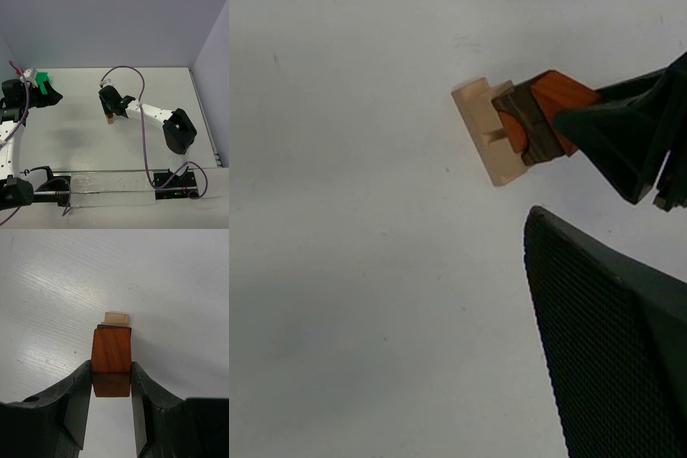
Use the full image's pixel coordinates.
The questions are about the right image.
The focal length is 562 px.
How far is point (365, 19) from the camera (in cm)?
45.6
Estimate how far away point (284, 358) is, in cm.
38.7
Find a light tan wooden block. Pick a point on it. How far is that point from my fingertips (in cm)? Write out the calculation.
Where the fingertips would meet: pixel (359, 213), depth ≈ 14.9 cm
Light tan wooden block: pixel (485, 131), depth ≈ 46.1 cm
Forward = object depth − fingertip depth = 46.1 − 14.9 = 31.2 cm
Right of the fingertips ≈ 9.2 cm
Down from the fingertips ≈ -3.1 cm
Straight-line distance = √(forward² + right² + down²) = √(31.2² + 9.2² + (-3.1)²) = 32.7 cm
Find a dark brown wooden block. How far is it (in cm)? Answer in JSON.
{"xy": [524, 122], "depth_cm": 42.0}
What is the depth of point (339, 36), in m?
0.444
